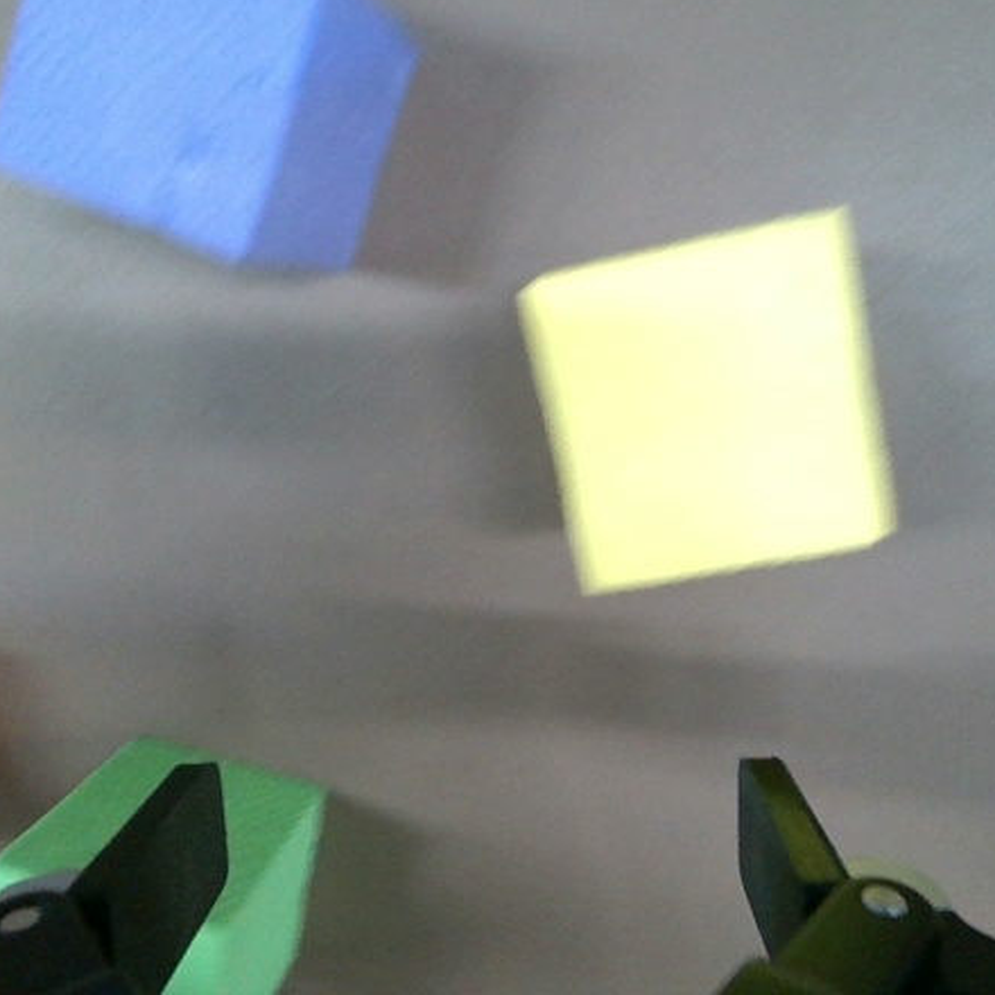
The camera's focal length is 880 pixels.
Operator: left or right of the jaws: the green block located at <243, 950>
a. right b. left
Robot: b.
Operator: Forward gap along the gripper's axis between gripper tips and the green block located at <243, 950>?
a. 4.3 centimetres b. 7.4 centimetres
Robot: a.
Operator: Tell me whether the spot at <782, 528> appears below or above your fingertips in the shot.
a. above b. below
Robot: a.
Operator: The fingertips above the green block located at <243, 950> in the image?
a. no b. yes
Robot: b.
